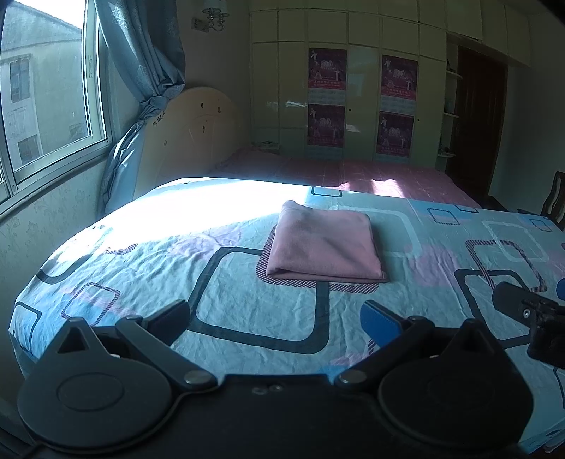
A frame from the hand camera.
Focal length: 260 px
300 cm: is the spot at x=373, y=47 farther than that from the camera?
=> No
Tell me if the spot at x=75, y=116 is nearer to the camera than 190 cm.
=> Yes
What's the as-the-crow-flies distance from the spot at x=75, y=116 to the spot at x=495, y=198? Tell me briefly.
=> My estimate is 456.0 cm.
